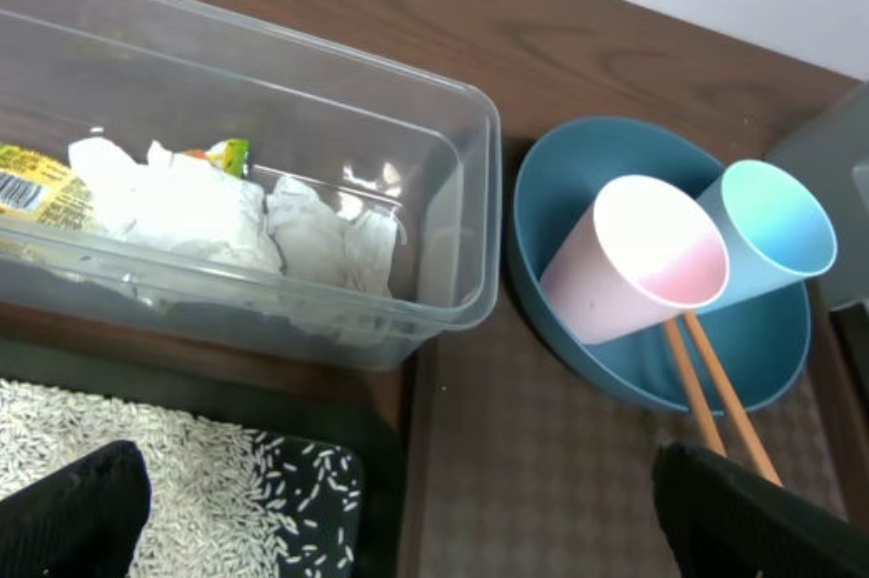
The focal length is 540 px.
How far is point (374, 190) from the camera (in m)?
0.336
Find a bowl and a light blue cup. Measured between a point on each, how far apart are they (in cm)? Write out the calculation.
Bowl: pixel (597, 150), depth ≈ 37.5 cm
Light blue cup: pixel (768, 214), depth ≈ 33.1 cm
Offset in the image plane ≈ 10.2 cm
Depth offset = 37.5 − 33.1 = 4.4 cm
Straight-line distance = √(offset in the image plane² + depth offset²) = √(10.2² + 4.4²) = 11.1 cm
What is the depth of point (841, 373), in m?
0.375
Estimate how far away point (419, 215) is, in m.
0.333
